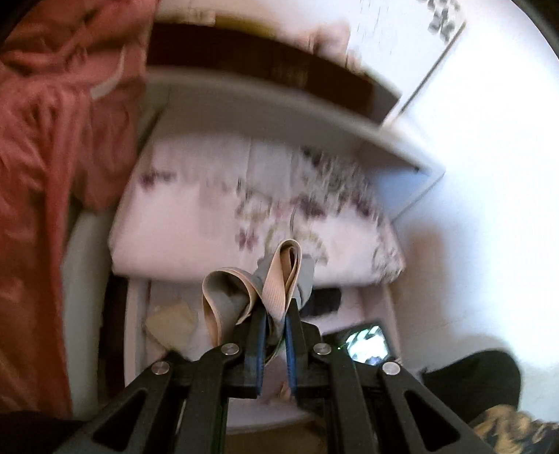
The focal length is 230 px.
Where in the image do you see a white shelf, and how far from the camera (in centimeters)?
[280, 114], 47.6 centimeters

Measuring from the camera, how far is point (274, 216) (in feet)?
0.939

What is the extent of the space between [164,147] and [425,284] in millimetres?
543

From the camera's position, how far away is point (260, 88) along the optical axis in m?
0.191

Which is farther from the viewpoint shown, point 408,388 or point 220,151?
point 220,151

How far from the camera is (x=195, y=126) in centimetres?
34.6

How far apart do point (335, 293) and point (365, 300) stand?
0.434 feet

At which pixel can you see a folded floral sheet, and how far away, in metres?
(244,216), 0.269 metres

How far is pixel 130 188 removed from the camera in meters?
0.219

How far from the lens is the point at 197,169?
28.3 cm

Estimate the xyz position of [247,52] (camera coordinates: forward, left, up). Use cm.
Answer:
(15.1, 2.6, 15.1)

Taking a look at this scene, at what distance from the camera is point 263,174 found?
347mm

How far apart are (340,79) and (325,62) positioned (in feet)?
0.085

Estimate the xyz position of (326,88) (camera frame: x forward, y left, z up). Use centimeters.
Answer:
(19.2, -4.6, 13.9)

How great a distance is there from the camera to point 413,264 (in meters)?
0.442

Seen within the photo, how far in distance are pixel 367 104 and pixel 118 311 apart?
1.433 feet

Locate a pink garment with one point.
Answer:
(42,136)

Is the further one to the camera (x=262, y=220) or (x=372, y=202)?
(x=372, y=202)

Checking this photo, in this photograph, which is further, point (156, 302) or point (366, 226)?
point (366, 226)

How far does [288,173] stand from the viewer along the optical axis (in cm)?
37.7
